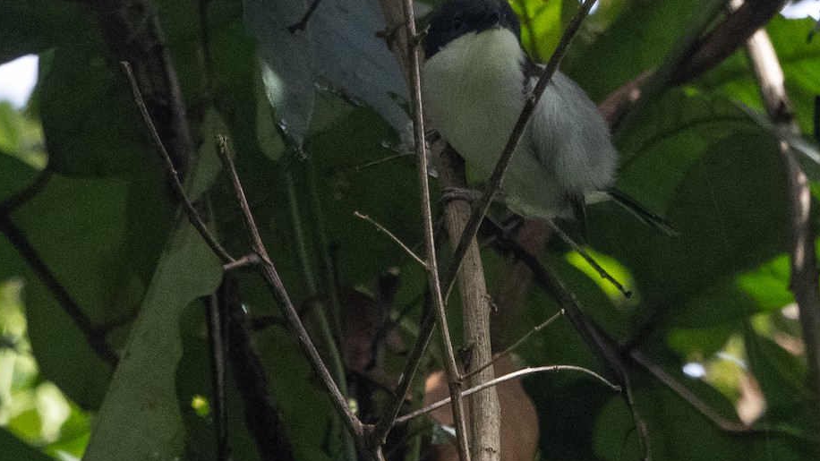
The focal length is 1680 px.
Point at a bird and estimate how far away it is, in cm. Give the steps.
Pixel: (495, 102)
Edges: (432, 12), (665, 231)
Size in pixels = √((665 − 432)² + (231 − 12)²) = 320 px
Real size ≈ 9.9 cm
Distance from the camera = focal length × real size / size in pixels = 1680 × 9.9 / 320 = 52.0 cm
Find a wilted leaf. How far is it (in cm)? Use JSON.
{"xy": [329, 23], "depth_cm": 47.8}
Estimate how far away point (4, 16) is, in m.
0.528
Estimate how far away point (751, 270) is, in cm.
54.9
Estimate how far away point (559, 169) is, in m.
0.516
